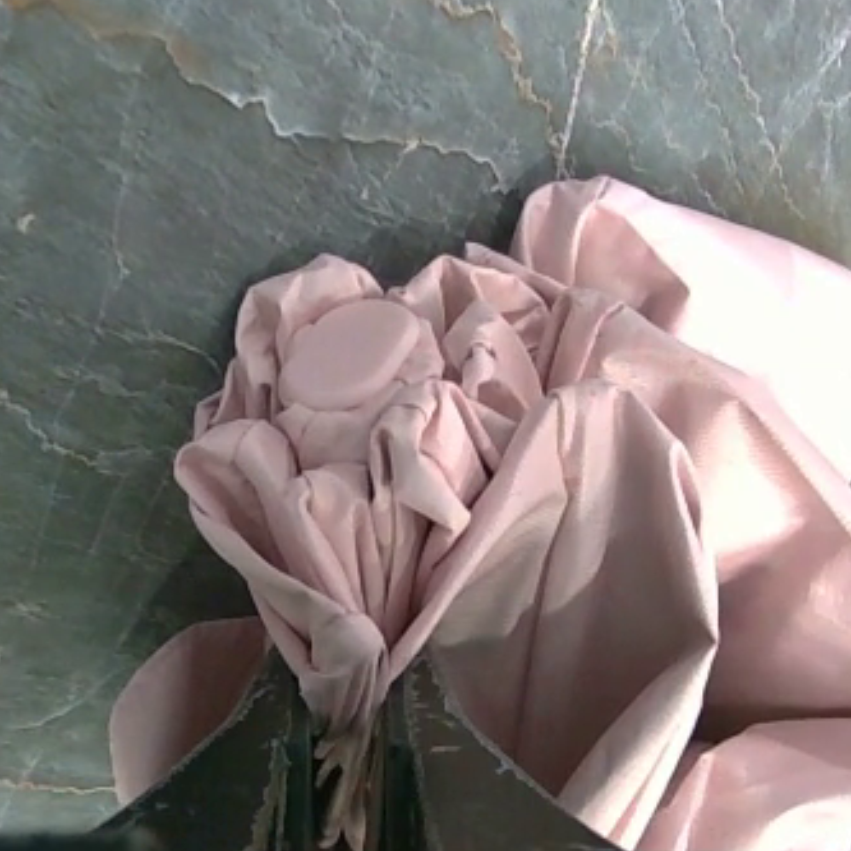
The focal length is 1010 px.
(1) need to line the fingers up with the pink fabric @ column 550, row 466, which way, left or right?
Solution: right
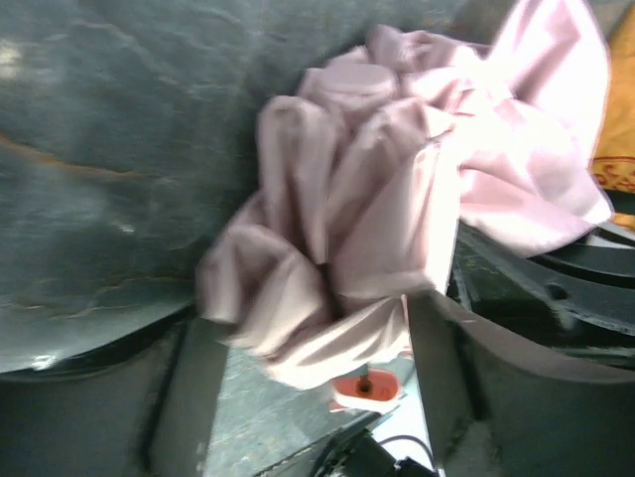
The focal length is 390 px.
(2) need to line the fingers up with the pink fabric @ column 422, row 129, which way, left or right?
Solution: right
